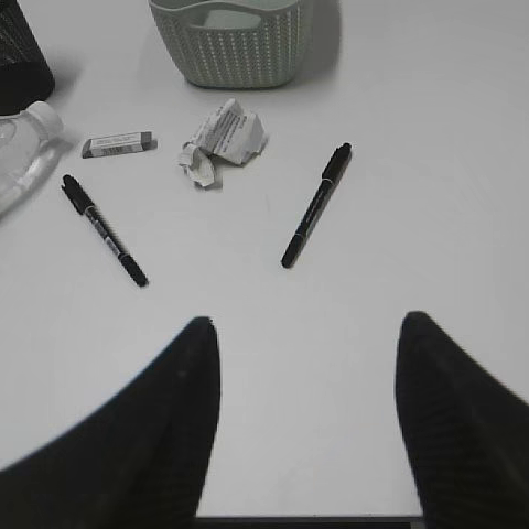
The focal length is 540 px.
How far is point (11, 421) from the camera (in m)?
0.34
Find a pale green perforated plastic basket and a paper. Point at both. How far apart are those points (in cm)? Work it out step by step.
Pale green perforated plastic basket: pixel (223, 43), depth ≈ 48.4 cm
Paper: pixel (230, 135), depth ≈ 46.5 cm
Gap in the image plane ≈ 8.5 cm
Depth gap = 48.4 - 46.5 = 1.9 cm
Straight-line distance = √(gap in the image plane² + depth gap²) = √(8.5² + 1.9²) = 8.7 cm
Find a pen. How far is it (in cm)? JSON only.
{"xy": [72, 187], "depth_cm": 45.2}
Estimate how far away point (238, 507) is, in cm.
30.9
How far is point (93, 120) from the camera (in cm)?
52.0
